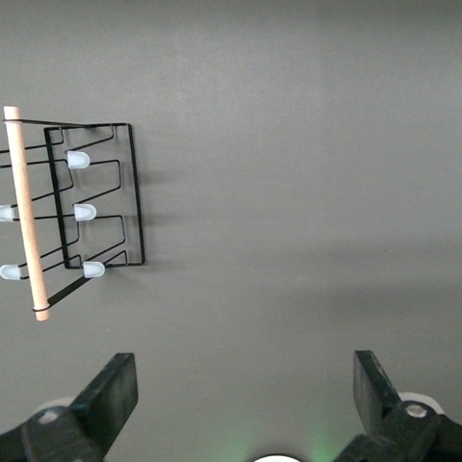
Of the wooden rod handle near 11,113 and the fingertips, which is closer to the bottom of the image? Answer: the fingertips
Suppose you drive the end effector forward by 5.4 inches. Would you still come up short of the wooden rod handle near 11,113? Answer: yep
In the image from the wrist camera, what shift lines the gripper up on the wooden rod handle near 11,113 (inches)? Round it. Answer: 10 left, then 7 up
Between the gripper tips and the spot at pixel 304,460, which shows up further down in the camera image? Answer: the spot at pixel 304,460
